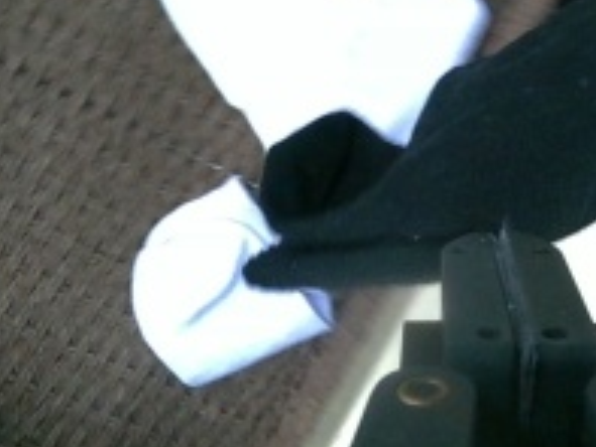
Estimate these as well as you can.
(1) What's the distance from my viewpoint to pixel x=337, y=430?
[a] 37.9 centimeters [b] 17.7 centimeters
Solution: a
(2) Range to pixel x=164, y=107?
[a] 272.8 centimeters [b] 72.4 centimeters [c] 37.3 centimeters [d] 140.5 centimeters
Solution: c
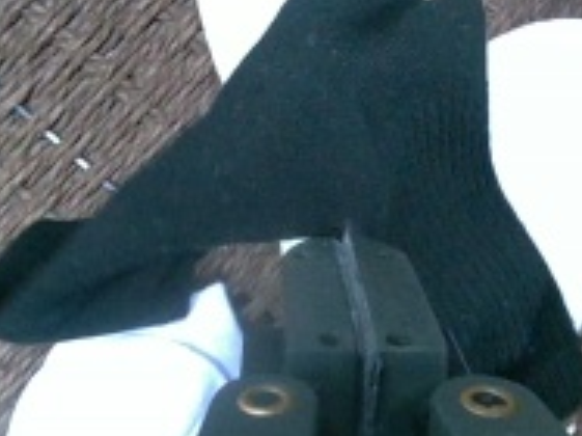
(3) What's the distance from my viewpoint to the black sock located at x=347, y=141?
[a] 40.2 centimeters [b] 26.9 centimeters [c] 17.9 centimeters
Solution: c
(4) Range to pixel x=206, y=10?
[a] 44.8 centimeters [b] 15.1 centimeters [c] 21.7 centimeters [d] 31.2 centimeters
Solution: c
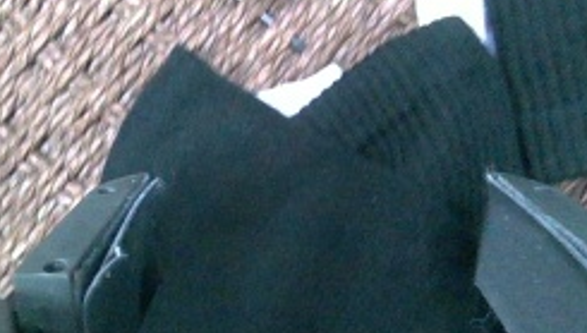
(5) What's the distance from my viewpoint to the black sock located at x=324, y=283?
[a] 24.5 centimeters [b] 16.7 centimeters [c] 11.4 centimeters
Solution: c
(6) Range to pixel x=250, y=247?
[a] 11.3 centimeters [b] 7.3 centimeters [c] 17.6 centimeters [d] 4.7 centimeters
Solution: a
